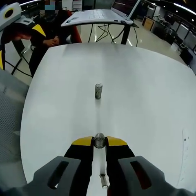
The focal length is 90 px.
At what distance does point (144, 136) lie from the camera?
19.2 centimetres

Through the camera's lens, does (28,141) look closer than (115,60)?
Yes

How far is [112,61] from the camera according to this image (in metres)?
0.30

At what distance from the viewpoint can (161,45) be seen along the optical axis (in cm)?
217.7

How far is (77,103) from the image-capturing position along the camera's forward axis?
0.22 metres

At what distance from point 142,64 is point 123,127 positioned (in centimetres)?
27.9

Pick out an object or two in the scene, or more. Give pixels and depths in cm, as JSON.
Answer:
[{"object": "held spring", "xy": [99, 141], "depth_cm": 10.4}]

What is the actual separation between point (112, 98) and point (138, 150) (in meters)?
0.16

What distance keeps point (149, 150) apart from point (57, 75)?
14.38 inches

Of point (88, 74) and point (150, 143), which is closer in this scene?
point (150, 143)

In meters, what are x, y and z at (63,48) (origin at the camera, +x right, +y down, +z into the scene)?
(-0.165, -0.235, 0.338)

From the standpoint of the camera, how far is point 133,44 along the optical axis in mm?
1867

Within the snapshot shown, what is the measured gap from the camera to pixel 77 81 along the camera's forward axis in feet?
0.83

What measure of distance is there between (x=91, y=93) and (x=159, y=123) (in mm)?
229

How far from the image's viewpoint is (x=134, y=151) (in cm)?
17.4

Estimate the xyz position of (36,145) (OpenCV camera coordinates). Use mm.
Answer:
(-169, 130, 163)

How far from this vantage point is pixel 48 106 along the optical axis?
21.5cm

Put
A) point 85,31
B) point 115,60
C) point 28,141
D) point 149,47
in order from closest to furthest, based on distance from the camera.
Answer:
point 28,141
point 115,60
point 149,47
point 85,31
